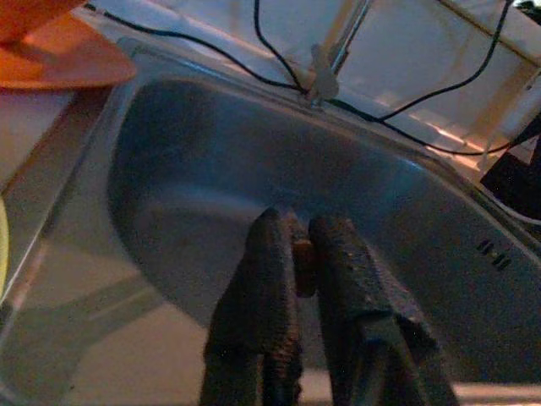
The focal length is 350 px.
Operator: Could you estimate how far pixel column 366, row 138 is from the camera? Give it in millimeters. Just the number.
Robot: 488
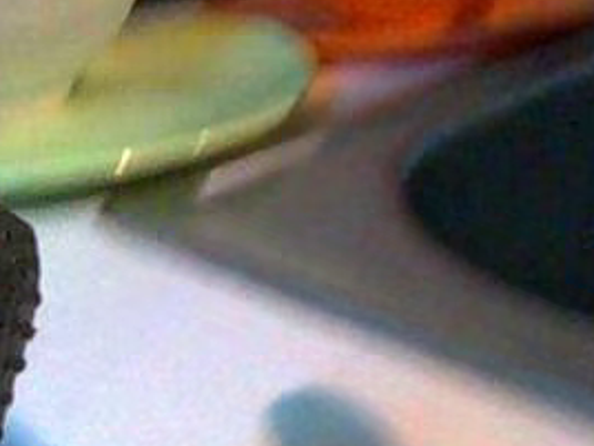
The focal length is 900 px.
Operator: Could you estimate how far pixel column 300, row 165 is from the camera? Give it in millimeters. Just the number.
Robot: 287
